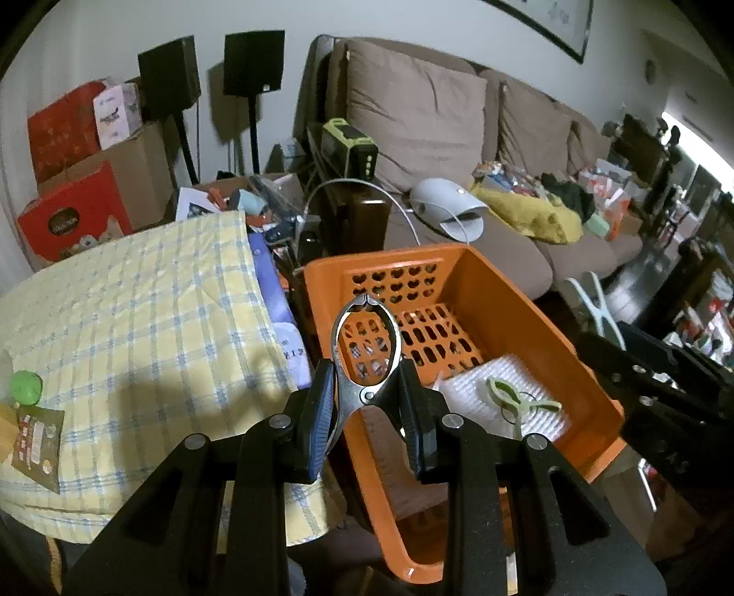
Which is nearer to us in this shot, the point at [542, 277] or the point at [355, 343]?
the point at [355, 343]
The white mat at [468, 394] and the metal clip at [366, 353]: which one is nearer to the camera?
the white mat
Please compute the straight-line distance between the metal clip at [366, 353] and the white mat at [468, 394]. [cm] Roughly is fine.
around 13 cm
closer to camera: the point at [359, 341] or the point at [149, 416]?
the point at [149, 416]
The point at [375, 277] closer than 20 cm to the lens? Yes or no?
no
